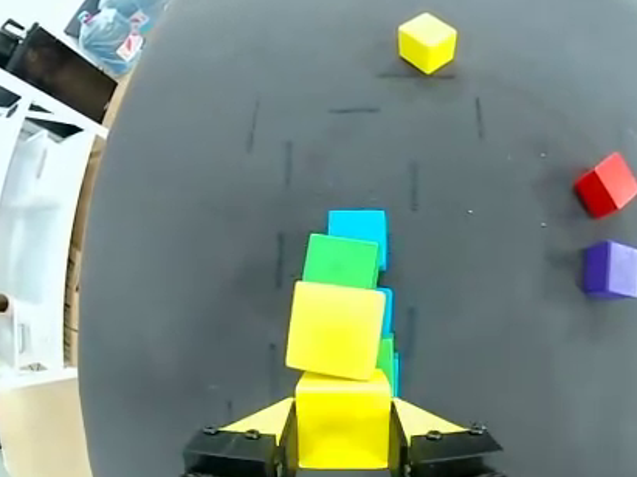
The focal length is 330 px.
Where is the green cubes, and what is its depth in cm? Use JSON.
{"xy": [343, 262], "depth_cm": 13.9}
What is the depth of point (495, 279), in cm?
18.3
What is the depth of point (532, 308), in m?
0.177
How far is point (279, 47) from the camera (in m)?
0.223
